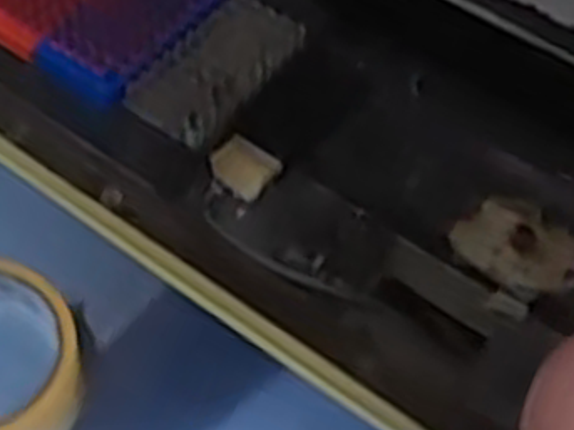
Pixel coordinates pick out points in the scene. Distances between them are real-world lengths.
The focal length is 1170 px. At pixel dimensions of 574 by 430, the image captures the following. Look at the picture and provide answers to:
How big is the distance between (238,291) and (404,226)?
95 mm

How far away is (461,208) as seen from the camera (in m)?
0.609

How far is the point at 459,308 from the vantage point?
1.940 ft

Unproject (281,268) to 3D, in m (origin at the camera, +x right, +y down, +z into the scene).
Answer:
(-0.003, 0.026, 0.582)

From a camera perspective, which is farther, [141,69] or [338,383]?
[141,69]

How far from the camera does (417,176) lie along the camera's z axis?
615 millimetres

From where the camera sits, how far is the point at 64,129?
604mm

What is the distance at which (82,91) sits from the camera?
2.007 ft

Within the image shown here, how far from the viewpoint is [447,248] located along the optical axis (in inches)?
23.49

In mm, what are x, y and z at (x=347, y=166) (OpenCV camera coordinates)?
(31, -26, 624)

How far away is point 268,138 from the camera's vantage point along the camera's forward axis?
2.069ft

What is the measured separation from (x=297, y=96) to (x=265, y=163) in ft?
0.154

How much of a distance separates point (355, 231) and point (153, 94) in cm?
12.7

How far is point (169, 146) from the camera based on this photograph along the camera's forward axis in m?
0.612

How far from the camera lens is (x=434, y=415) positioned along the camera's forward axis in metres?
0.568

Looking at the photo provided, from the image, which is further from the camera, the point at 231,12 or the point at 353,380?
the point at 231,12

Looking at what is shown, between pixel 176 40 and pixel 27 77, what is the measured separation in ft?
0.273

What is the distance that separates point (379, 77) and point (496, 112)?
0.064 meters

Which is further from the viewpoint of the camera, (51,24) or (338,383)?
(51,24)

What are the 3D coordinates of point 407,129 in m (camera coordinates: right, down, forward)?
(0.063, -0.045, 0.630)

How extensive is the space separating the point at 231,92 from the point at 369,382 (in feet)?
0.553
